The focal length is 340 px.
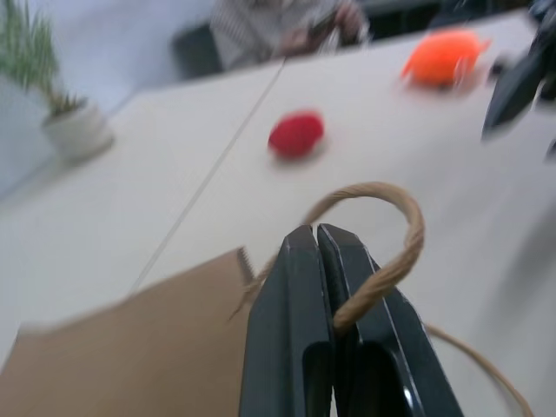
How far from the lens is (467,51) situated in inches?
16.77

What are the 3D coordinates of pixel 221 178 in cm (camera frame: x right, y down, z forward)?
(-7.1, -4.2, 44.6)

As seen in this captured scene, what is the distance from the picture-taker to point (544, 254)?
9.28 inches

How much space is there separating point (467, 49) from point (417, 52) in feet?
0.215

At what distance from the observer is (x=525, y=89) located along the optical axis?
23.3 cm

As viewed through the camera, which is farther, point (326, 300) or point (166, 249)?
point (166, 249)

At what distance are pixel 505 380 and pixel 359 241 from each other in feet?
0.572

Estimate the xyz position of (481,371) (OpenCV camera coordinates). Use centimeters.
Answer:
(11.6, 9.1, 19.2)

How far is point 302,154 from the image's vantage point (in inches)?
16.87

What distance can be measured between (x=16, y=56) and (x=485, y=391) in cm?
74.2

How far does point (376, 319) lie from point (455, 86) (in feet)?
1.553

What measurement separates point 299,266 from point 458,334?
18.9 centimetres

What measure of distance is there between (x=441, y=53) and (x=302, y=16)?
1.985ft

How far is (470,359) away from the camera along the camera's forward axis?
0.653ft

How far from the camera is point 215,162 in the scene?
0.483m

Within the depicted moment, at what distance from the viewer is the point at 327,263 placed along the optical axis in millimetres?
75

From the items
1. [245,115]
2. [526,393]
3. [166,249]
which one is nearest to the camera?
[526,393]

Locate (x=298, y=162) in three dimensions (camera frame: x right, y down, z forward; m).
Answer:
(0.026, -0.058, 0.418)

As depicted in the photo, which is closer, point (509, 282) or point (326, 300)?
point (326, 300)

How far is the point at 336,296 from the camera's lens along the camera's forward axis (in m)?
0.065

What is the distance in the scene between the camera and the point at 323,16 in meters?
0.839

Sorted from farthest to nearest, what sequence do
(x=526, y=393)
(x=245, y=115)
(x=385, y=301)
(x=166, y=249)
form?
(x=245, y=115) > (x=166, y=249) > (x=526, y=393) > (x=385, y=301)

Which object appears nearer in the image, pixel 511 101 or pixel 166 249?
pixel 511 101
